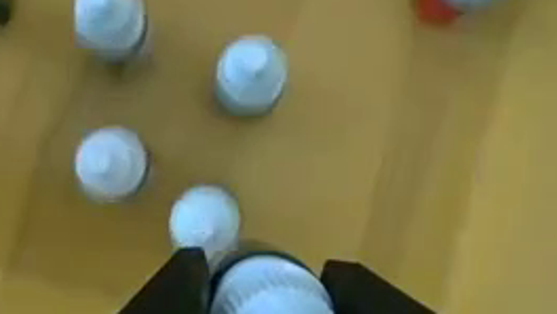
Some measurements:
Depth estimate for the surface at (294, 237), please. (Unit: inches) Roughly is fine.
From where the picture was taken, the surface at (294, 237) is about 8 in away.
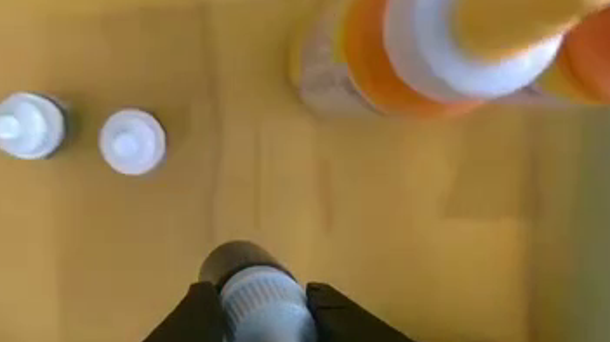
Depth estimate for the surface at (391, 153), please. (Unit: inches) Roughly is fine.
From where the picture was taken, the surface at (391, 153) is about 8 in away.
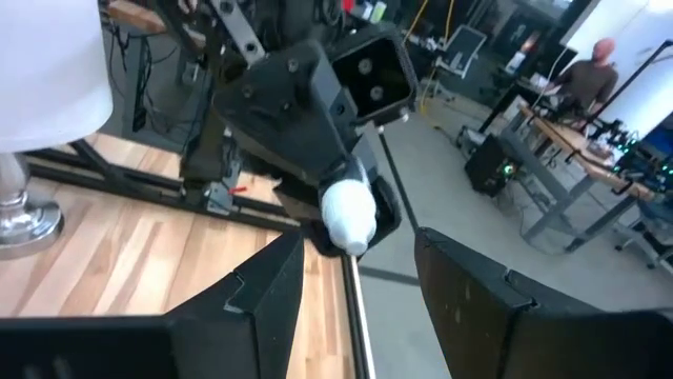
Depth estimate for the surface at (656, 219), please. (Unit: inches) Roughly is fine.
From where the picture was taken, the surface at (656, 219) is about 149 in away.
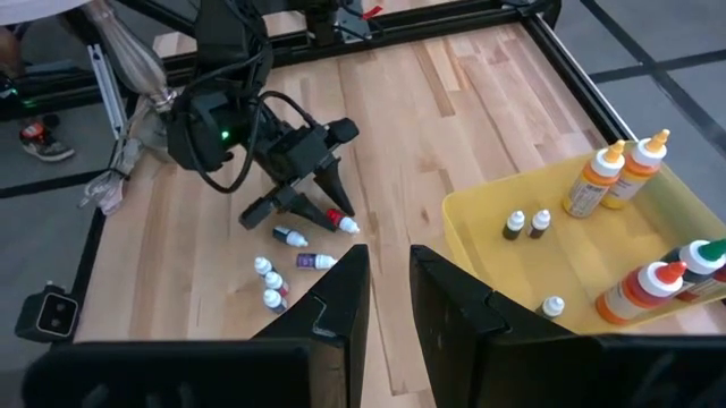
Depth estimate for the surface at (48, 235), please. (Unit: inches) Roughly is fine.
From where the picture was taken, the surface at (48, 235) is about 62 in away.
